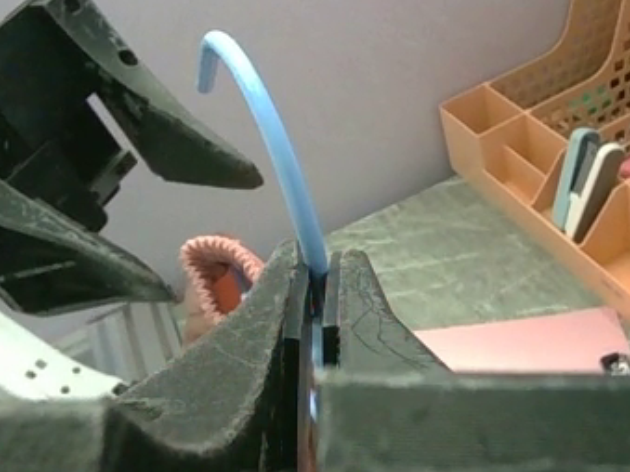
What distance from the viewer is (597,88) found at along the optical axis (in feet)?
2.902

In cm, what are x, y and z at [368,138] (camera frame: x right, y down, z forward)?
(6.2, -11.2, 91.1)

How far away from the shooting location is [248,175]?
0.349 metres

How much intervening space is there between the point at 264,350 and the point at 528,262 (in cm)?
75.4

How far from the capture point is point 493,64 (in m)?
0.918

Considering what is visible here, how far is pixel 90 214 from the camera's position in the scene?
379 millimetres

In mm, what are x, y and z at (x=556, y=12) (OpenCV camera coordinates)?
(283, -262, 909)

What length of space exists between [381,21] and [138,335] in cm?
42.3

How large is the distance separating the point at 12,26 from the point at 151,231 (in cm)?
54.0

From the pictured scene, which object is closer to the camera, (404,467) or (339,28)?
(404,467)

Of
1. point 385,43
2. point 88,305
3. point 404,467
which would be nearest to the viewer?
point 404,467

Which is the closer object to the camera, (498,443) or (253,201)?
(498,443)

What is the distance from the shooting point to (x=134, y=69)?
354 millimetres

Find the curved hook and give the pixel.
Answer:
[264, 123]

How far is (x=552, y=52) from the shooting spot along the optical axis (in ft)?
3.057

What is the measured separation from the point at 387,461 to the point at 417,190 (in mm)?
951

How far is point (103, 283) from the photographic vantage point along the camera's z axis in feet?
1.069

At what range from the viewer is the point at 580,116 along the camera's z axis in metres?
0.895
